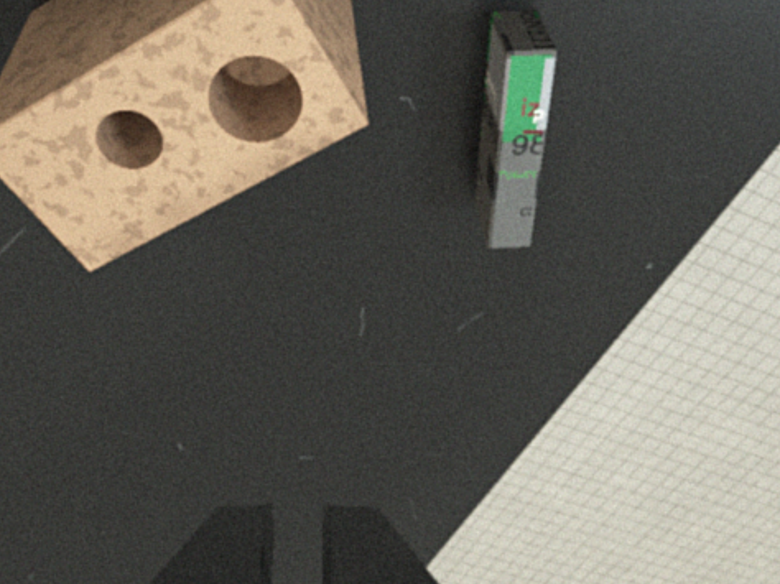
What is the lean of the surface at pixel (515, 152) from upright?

about 90 deg

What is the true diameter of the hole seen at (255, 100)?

about 1.7 cm

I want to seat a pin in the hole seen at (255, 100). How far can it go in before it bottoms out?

about 2.4 cm

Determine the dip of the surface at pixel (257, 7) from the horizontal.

about 0 deg

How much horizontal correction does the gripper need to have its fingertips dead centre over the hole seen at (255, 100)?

about 1.7 cm

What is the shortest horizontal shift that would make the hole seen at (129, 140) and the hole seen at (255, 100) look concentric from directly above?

about 2.5 cm

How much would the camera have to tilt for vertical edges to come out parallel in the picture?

about 52 deg

